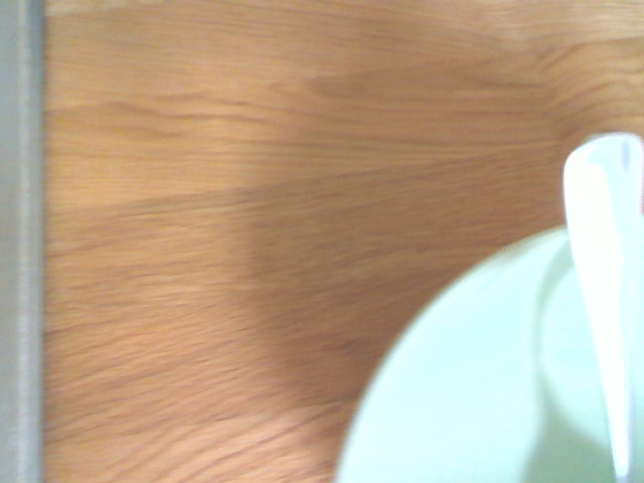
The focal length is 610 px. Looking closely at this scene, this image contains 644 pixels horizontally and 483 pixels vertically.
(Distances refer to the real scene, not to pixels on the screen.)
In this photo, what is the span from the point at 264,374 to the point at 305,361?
1.8cm

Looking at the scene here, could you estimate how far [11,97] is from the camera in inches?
10.83

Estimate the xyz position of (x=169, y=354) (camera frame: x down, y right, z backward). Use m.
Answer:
(0.049, -0.063, -0.252)

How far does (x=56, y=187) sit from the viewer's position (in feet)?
0.88

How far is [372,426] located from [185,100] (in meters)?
0.17

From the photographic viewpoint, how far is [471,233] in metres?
0.27

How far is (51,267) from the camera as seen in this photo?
259 millimetres

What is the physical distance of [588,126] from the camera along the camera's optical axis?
0.924ft

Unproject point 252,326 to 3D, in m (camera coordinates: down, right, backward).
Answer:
(0.038, -0.030, -0.256)

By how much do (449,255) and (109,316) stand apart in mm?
146

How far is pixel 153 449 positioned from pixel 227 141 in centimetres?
13.3

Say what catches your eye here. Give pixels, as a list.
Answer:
- handle [601, 271]

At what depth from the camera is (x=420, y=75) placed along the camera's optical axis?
0.28 metres

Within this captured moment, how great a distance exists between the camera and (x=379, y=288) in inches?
10.29

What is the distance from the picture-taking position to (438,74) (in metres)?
0.28
